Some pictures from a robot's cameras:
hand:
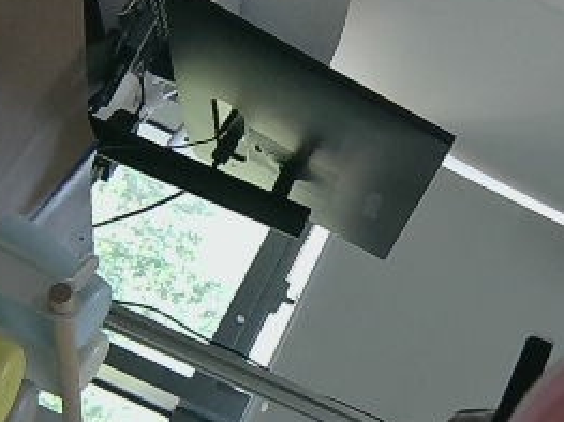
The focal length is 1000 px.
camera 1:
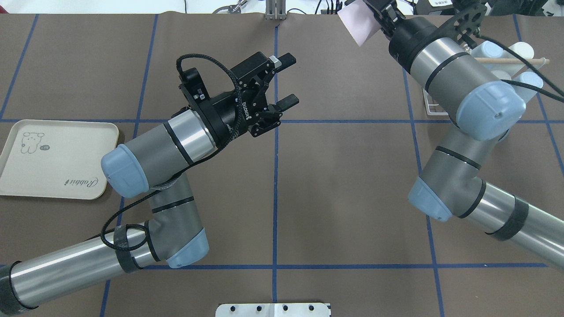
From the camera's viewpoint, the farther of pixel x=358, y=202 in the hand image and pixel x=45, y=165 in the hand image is pixel x=358, y=202 in the hand image.
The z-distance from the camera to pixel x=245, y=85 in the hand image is 1.08 m.
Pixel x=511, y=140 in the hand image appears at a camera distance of 2.72 m.
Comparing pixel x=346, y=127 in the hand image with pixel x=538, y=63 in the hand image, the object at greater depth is pixel x=538, y=63 in the hand image.
